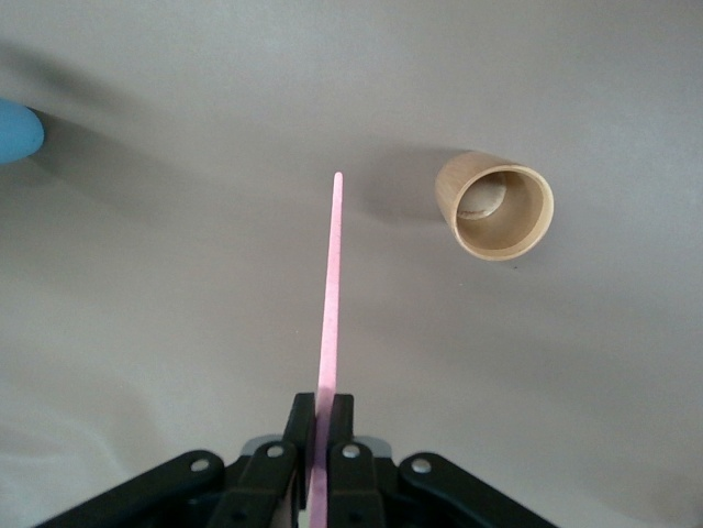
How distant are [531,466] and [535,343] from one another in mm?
198

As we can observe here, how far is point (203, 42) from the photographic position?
429 millimetres

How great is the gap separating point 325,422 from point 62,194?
49.8cm

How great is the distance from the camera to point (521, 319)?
515mm

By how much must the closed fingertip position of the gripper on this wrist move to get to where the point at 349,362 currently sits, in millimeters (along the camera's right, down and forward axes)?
(5, 65, 385)

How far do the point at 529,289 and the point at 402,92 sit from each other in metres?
0.268

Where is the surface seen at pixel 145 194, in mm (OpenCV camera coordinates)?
(-240, -82, 487)

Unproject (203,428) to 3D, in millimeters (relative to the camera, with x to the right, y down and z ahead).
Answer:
(-214, 231, 600)

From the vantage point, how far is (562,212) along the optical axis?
0.469m

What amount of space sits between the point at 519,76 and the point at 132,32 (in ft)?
1.296

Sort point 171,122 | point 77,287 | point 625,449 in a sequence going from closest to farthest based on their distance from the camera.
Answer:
point 171,122, point 77,287, point 625,449

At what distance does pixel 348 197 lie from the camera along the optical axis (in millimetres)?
476

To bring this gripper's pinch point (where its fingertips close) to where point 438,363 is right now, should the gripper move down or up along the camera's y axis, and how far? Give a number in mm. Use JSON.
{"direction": "down", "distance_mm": 65}

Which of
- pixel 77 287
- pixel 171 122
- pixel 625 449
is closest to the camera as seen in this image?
pixel 171 122

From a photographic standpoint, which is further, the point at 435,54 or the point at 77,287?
the point at 77,287

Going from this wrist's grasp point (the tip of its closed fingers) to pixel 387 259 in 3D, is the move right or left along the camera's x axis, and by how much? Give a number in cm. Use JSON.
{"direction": "right", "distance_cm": 4.9}

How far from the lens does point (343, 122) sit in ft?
1.473

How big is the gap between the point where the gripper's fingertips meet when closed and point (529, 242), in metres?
0.264

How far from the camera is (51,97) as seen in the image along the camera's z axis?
1.496 ft

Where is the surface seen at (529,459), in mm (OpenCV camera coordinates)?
(244, 269, 587)

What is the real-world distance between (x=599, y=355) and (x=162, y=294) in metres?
0.552

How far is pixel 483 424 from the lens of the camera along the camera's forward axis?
571mm

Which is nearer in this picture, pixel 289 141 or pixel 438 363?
pixel 289 141

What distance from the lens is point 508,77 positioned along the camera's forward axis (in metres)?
0.425

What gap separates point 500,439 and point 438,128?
0.419 metres

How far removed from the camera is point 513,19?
1.336ft

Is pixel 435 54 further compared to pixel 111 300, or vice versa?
pixel 111 300
